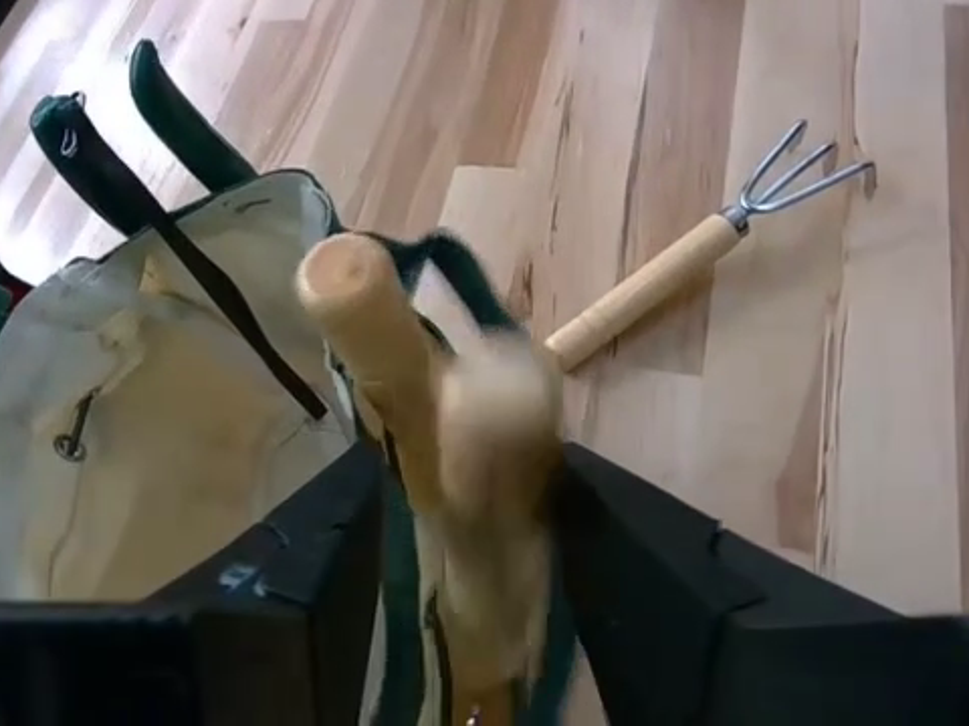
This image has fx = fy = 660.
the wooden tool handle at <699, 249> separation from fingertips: 21 cm.
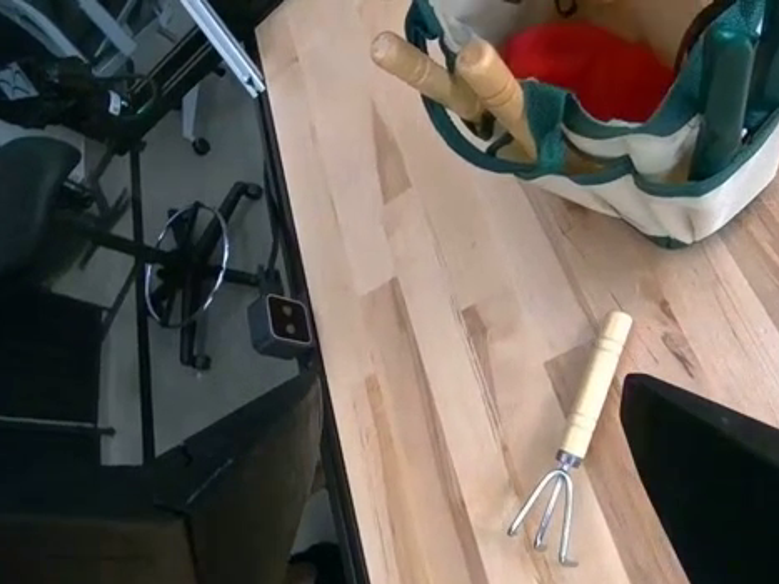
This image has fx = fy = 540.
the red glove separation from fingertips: 28 cm.
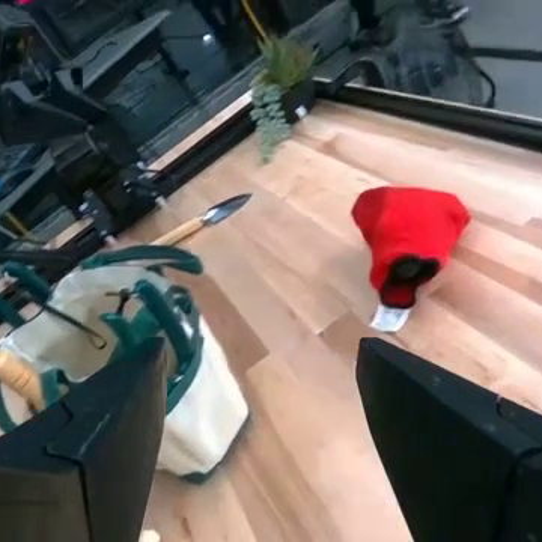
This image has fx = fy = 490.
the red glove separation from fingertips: 33 cm.
